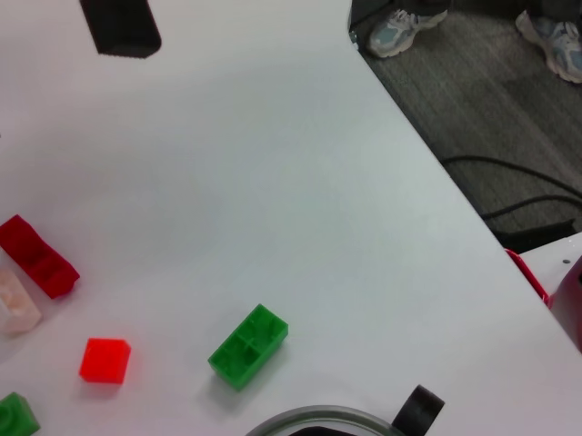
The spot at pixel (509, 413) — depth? 217 mm
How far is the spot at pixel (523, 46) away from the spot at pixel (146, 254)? 1360 mm
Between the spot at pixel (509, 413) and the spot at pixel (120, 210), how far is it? 197 mm
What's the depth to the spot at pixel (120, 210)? 278 mm
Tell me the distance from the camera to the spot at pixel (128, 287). 255 mm
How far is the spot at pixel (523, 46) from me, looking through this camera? 1372 mm
